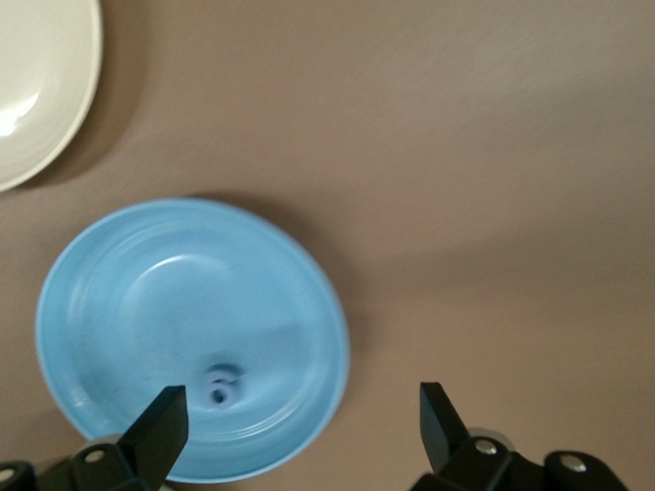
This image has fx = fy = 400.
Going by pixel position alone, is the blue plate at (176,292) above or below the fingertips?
The blue plate at (176,292) appears above the fingertips in the picture.
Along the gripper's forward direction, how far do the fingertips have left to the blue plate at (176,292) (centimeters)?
Around 10 cm to go.
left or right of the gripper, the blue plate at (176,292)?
Left, judging by the image.
